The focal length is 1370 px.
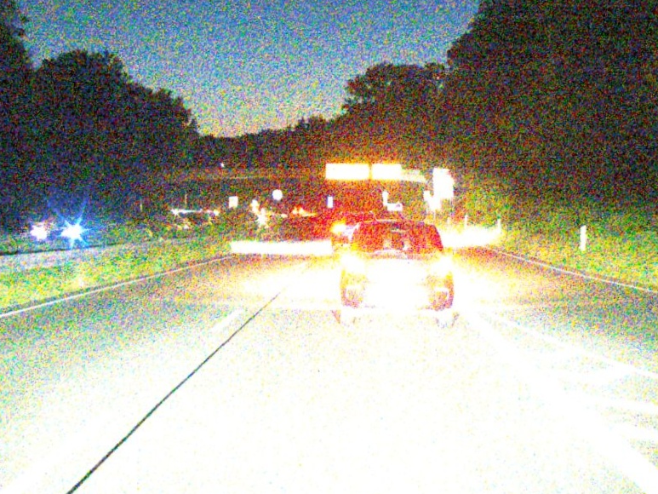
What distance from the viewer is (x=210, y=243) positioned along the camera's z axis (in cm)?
5867

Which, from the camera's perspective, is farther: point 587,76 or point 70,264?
point 587,76

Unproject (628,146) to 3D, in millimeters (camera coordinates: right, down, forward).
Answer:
(10292, -3268, 46751)

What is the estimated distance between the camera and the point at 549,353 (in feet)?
53.2

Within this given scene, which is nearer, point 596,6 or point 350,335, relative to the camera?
point 350,335

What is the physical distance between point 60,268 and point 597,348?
14.9 m

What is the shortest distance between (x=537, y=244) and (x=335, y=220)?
8250mm

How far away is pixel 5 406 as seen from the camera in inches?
440

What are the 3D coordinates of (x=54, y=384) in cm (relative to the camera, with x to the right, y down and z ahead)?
(-248, 118, 1259)

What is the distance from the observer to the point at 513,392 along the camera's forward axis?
12491 millimetres

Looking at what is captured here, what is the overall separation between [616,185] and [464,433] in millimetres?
43657

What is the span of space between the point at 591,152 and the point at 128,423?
43.2 m

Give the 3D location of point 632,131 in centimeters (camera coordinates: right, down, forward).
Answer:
(918, -331, 4109)

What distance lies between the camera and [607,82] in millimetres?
46192

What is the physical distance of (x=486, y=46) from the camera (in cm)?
7769

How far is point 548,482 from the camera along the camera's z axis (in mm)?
8171

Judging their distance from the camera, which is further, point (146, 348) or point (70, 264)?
point (70, 264)

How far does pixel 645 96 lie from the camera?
116 ft

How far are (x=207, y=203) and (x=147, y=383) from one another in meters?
67.4

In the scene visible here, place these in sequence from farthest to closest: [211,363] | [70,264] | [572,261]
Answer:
[572,261]
[70,264]
[211,363]

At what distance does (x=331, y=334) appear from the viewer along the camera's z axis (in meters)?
18.3

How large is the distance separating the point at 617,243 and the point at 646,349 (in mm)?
22275

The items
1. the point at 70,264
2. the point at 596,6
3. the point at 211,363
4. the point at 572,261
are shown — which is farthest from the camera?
the point at 596,6
